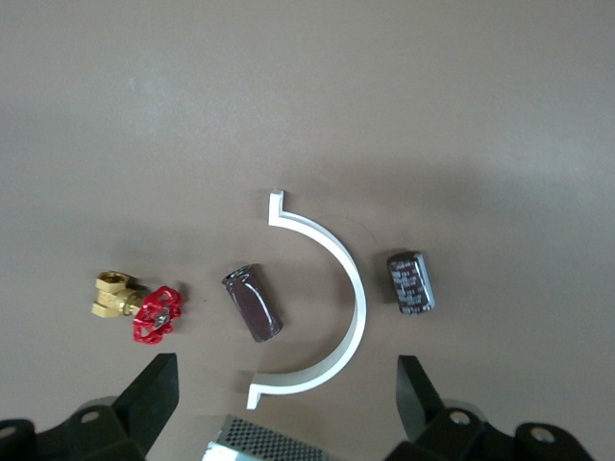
Q1. Does the extended centerline of the gripper come within 20 mm of the white arc bracket? (Y/N)
A1. N

Q2. For pointing straight at the dark printed cylinder, is the needed shift up or down in the camera frame?
A2. up

Q3. How far sideways must you move the gripper to be aligned with the electrolytic capacitor in millimetres?
A3. left by 37

Q4. Would the gripper have to move left or right to meet the red wheel?
A4. left

Q5. The dark printed cylinder — left of the gripper or not? (Y/N)
A5. N

Q6. Along the approach vector, what's the offset from the TCP to the white arc bracket in millimetres? Number only.
A6. 146

